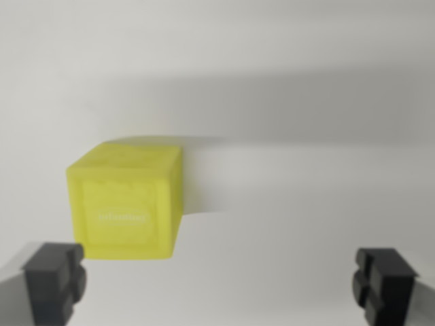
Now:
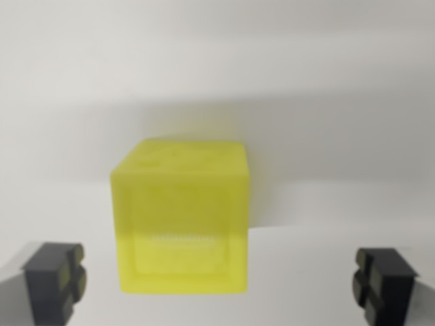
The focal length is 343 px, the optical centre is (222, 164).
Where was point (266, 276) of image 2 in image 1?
[204, 252]
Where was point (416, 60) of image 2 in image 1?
[312, 83]
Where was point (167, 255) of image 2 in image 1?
[111, 230]
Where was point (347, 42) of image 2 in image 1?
[258, 68]
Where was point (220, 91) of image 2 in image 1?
[161, 104]
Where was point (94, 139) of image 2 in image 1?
[62, 141]
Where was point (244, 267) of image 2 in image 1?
[169, 239]
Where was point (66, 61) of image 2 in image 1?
[39, 80]
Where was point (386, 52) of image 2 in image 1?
[288, 76]
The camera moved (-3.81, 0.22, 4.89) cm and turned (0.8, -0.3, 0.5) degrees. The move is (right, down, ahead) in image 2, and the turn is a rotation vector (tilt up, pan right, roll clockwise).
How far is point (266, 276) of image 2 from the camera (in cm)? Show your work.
In image 1: (204, 252)
Lens distortion: small
With the camera's turn undone = (204, 252) rotated by (-0.8, 0.3, -0.5) degrees = (207, 257)
Disparity in x = 207 − 266 = -59 px
Pixels from centre = 207 − 222 = -15 px
Depth = (focal length × move right − pixels from centre × move ahead) / disparity = (343 × (-3.81) − (-15) × 4.89) / (-59) = (-1306.83 − (-73.35)) / (-59) = -1233.48 / (-59) = 20.9 cm
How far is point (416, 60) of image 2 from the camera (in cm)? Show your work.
In image 1: (312, 83)
Lens distortion: small
With the camera's turn undone = (312, 83) rotated by (-0.8, 0.3, -0.5) degrees = (313, 87)
Disparity in x = 313 − 416 = -103 px
Pixels from centre = 313 − 222 = 91 px
Depth = (focal length × move right − pixels from centre × move ahead) / disparity = (343 × (-3.81) − 91 × 4.89) / (-103) = (-1306.83 − 444.99) / (-103) = -1751.82 / (-103) = 17.0 cm
